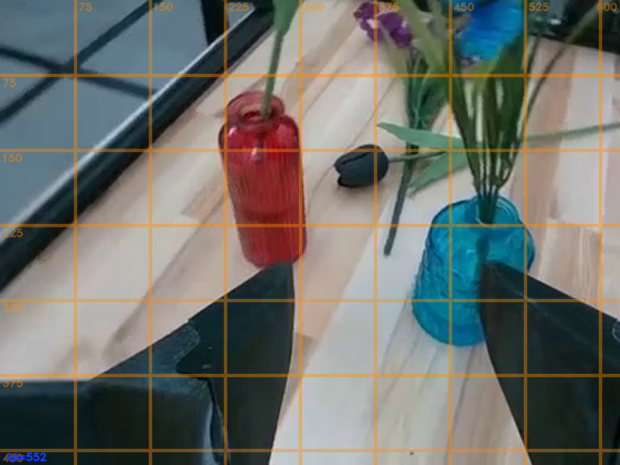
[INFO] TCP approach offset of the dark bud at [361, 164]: 29.8 centimeters
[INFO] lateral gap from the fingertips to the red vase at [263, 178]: left 6.0 centimeters
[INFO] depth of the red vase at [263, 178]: 30.0 centimeters
